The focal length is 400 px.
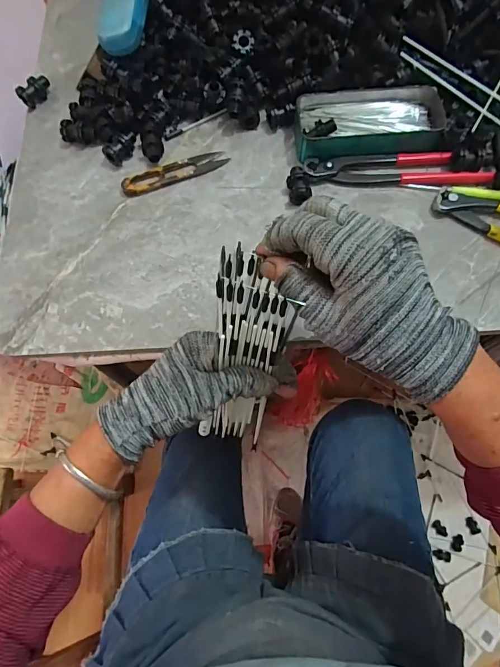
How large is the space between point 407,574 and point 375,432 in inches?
6.15

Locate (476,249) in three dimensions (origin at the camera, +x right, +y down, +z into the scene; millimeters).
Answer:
(231, -85, 410)

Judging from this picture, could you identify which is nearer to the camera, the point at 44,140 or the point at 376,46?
the point at 376,46

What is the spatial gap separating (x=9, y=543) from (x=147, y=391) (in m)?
0.127

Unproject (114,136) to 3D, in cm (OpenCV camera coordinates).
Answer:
(-15.0, -21.8, 44.7)

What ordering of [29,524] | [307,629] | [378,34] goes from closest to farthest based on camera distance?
[29,524]
[307,629]
[378,34]

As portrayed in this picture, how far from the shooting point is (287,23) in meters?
0.457

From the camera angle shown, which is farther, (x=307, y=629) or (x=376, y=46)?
(x=376, y=46)

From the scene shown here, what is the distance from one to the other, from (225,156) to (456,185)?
0.254 metres

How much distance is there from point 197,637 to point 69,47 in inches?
27.87

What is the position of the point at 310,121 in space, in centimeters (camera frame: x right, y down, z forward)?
(6.7, -23.7, 45.1)

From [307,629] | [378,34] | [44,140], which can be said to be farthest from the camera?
[44,140]

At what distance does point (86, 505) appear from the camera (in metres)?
0.285

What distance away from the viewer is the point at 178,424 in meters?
0.298

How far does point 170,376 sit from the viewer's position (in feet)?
0.973

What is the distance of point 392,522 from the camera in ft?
1.501

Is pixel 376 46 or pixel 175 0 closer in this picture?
pixel 376 46

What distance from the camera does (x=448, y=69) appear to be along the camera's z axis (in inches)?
17.41

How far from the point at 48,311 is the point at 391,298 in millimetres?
324

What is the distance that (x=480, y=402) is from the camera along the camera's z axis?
23.2 cm

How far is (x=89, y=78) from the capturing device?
0.474 m

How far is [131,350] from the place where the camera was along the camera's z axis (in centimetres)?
38.1

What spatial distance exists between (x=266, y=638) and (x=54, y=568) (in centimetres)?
21.0
